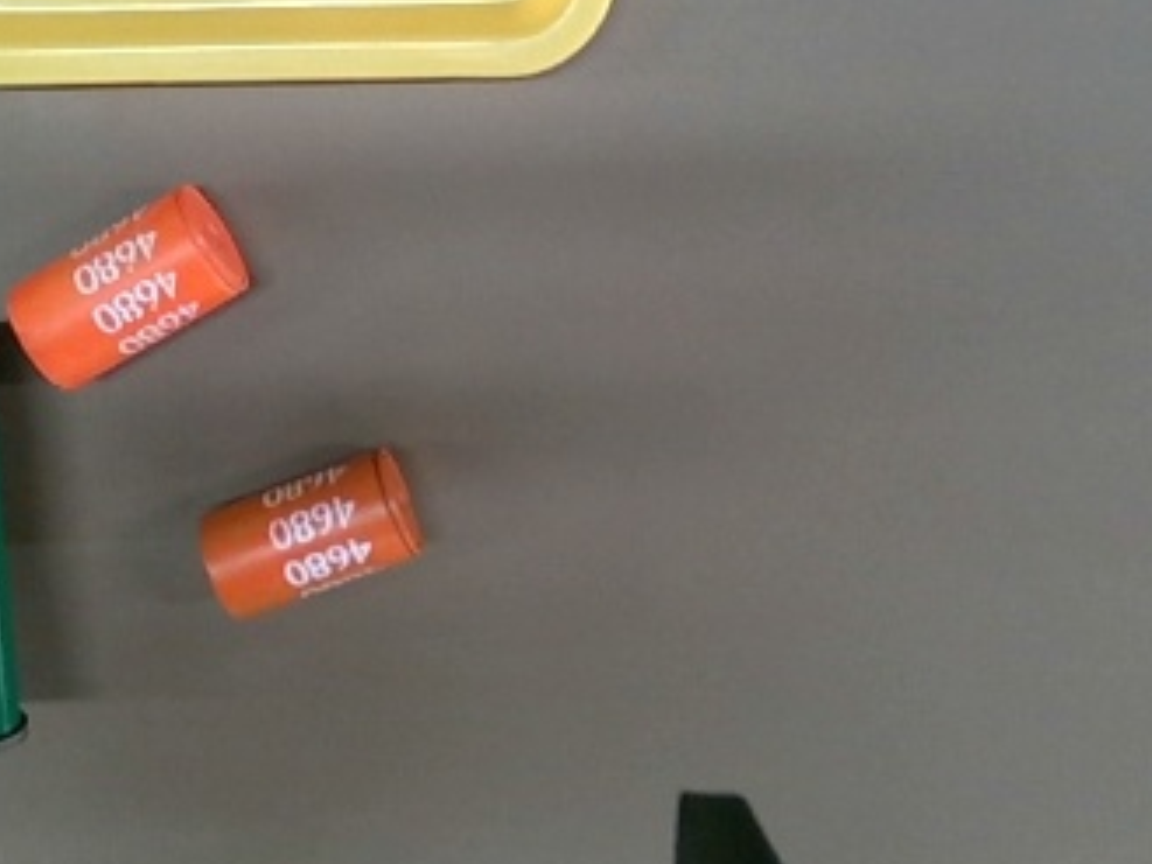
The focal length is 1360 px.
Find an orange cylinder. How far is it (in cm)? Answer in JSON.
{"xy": [166, 267], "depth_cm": 49.5}
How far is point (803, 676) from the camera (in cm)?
58.0
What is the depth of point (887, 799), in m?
0.596
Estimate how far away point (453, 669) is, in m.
0.580
